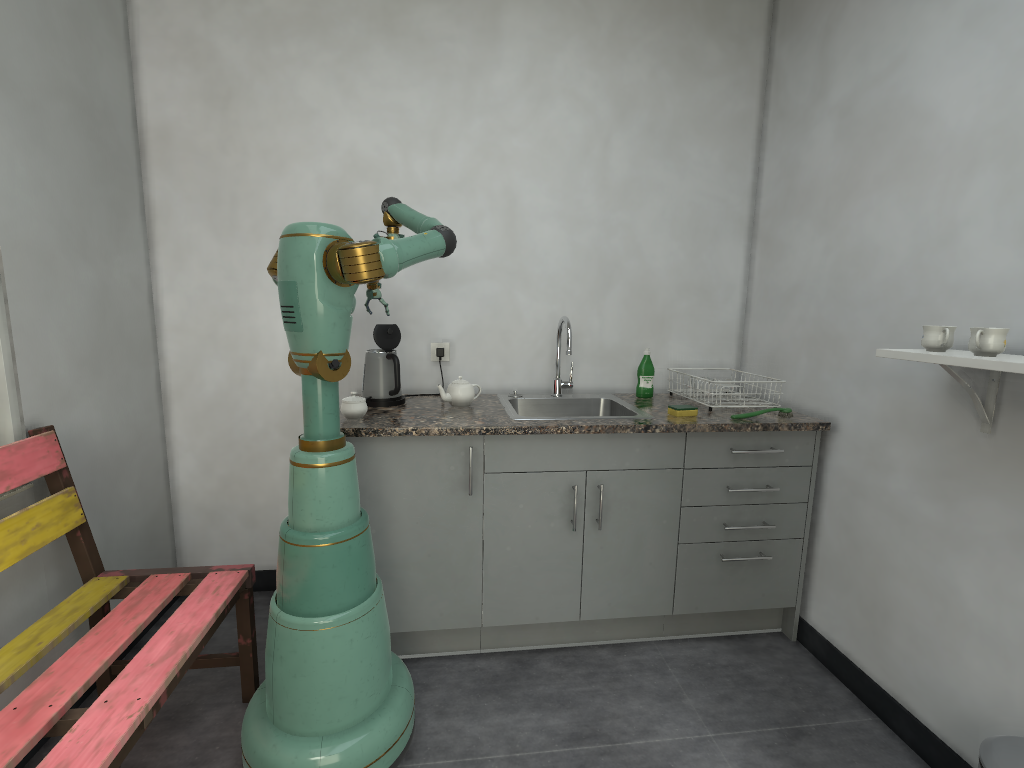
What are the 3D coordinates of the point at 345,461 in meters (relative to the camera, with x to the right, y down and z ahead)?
(-0.445, 0.207, 1.315)

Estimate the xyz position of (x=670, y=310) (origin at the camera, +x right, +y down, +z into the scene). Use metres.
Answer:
(0.741, -0.344, 2.300)

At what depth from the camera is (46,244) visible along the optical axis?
147.4cm

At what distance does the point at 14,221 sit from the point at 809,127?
266.9cm

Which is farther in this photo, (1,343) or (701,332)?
(701,332)

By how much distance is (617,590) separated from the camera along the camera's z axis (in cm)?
183.6

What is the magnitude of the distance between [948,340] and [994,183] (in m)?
0.437

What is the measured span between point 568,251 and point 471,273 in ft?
1.459

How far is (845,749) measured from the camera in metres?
1.490

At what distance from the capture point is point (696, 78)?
2152 millimetres

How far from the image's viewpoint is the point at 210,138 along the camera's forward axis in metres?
1.945

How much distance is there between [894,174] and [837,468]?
39.41 inches

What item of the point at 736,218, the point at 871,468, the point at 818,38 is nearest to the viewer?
the point at 871,468

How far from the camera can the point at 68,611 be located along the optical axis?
4.341ft

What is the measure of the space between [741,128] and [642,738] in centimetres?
242.8

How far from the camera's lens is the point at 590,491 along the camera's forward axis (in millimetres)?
1760

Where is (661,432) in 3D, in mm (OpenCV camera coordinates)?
(522, 169, 1717)

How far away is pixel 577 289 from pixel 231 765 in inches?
80.39

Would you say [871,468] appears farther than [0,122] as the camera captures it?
Yes

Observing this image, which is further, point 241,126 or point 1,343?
point 241,126

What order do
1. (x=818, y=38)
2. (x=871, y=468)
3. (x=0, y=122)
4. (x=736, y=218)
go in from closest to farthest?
(x=0, y=122) → (x=871, y=468) → (x=818, y=38) → (x=736, y=218)

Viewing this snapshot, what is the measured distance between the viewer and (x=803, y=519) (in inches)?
74.52

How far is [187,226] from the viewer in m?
1.983
